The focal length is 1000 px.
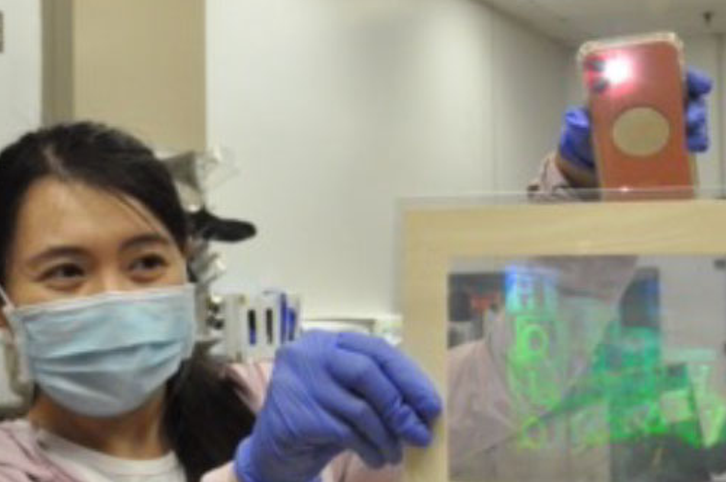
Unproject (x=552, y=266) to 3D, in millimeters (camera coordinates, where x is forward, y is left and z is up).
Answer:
(738, -142, -19)

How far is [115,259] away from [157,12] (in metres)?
1.79

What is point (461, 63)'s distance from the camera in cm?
492

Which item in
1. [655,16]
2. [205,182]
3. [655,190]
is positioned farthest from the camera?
[655,16]

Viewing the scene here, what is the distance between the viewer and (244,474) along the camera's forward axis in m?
0.71

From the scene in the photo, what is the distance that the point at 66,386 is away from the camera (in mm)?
1164

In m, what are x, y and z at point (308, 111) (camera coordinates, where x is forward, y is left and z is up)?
(3.75, 0.19, 0.47)

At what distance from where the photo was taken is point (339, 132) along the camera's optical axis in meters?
3.94

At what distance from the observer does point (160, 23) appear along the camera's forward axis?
2.80 metres

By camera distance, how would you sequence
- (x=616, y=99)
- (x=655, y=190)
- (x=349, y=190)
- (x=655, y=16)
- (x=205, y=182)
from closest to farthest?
(x=655, y=190) < (x=616, y=99) < (x=205, y=182) < (x=349, y=190) < (x=655, y=16)

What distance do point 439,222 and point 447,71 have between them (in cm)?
412

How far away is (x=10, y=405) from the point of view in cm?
232

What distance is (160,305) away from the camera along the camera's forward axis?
116 centimetres

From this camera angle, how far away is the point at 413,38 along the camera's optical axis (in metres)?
4.48

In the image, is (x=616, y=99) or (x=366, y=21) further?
(x=366, y=21)

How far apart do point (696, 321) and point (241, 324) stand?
7.41ft

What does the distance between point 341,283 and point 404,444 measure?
3.22 m

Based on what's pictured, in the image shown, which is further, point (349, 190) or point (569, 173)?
point (349, 190)

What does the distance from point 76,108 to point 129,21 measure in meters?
0.31

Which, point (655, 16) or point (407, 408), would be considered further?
point (655, 16)

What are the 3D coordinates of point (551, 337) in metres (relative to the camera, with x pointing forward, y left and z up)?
(0.76, -0.14, -0.07)

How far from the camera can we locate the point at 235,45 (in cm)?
337

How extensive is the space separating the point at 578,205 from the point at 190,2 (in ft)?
7.79
